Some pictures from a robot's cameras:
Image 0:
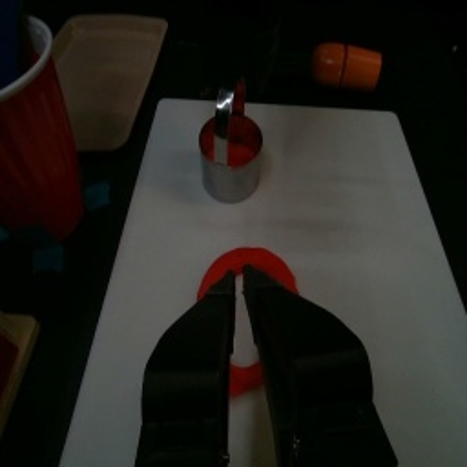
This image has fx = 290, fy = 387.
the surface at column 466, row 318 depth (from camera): 21.0 cm
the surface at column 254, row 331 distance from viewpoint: 12.9 cm
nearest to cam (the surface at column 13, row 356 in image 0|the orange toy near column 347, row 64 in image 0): the surface at column 13, row 356 in image 0
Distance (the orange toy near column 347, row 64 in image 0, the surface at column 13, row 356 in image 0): 36.3 cm
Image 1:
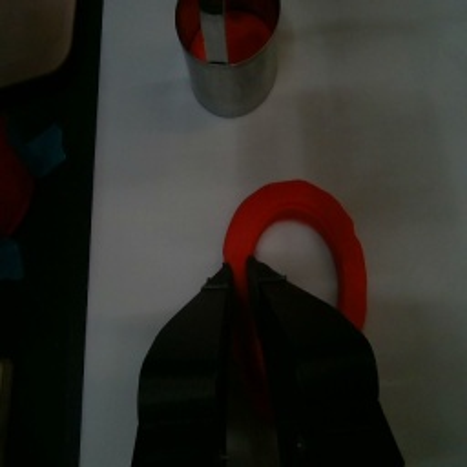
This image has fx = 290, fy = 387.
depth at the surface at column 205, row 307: 10.2 cm
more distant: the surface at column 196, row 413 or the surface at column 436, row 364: the surface at column 436, row 364
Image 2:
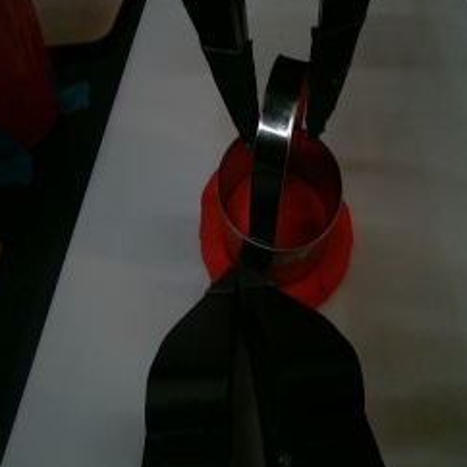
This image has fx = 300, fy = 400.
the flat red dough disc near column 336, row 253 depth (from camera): 14.3 cm
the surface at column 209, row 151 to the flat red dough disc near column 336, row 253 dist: 8.8 cm
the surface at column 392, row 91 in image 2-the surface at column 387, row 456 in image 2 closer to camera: the surface at column 387, row 456 in image 2
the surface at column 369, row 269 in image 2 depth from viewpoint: 15.1 cm
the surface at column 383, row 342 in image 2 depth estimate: 13.7 cm
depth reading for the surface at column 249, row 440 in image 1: 12.9 cm
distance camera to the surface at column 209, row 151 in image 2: 18.5 cm
